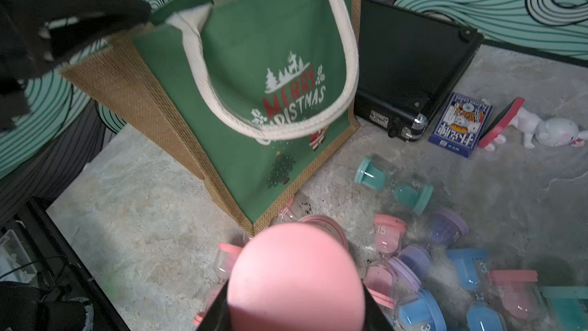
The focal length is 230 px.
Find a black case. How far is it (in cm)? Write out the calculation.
Pixel: (417, 52)
Endpoints: (389, 136), (423, 15)
Size in pixels = sqrt((423 - 389)**2 + (136 - 15)**2) = 126 px
Actual size ~ 22.0 cm
Distance from the camera = focal length * actual size / size in pixels = 230 * 22.0 / 126 = 40.2 cm
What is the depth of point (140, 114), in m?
0.194
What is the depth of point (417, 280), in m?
0.281
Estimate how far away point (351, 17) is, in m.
0.266
